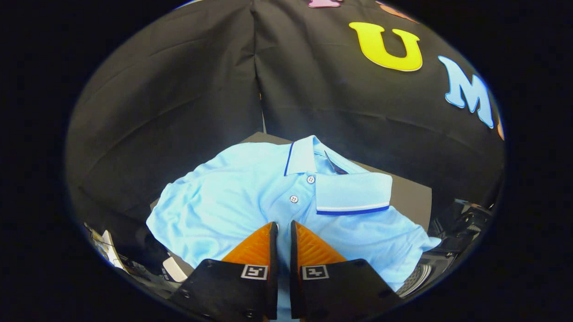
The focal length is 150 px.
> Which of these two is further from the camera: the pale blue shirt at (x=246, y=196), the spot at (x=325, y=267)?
the pale blue shirt at (x=246, y=196)
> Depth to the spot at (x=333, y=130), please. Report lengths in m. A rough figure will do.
approximately 0.72 meters
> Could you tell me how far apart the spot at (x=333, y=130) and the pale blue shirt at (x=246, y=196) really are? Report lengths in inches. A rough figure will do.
approximately 26 inches
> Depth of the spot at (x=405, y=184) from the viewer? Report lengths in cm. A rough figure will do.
approximately 18 centimeters
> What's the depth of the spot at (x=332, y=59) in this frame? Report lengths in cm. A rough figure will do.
approximately 48 centimeters
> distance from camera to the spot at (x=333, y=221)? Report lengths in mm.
approximately 141 millimeters
